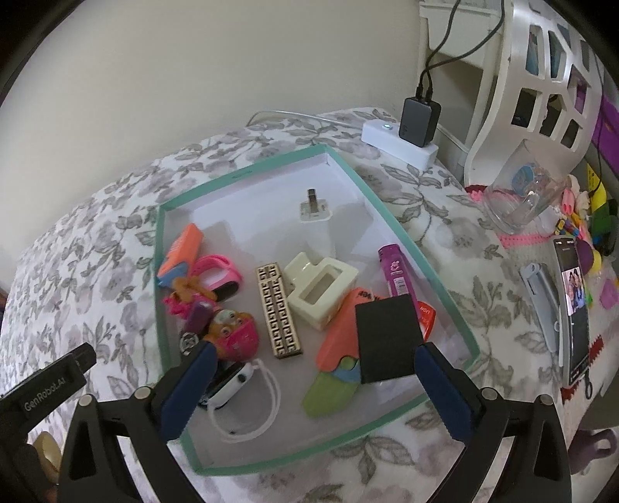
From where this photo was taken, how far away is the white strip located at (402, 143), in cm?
28.8 centimetres
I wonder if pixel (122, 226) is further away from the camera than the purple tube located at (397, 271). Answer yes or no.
Yes
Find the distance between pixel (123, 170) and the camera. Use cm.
38.6 centimetres
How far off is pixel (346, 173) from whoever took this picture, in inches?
10.4 inches
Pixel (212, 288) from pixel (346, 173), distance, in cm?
19.5 centimetres
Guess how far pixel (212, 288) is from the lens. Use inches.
7.7 inches
